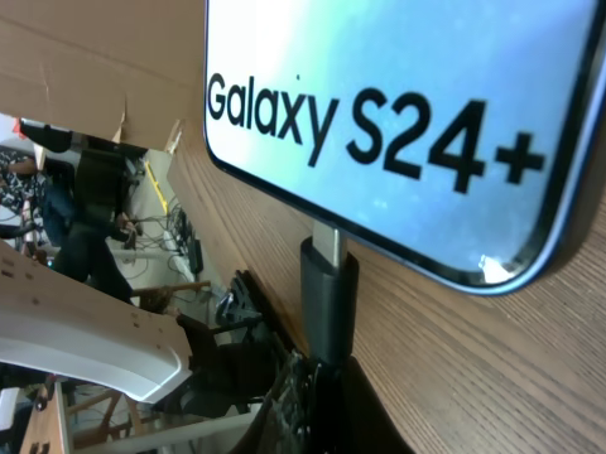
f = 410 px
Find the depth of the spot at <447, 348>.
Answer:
34 centimetres
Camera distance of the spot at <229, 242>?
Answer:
66 centimetres
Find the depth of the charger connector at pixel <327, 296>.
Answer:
8 centimetres
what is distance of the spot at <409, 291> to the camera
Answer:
38 centimetres
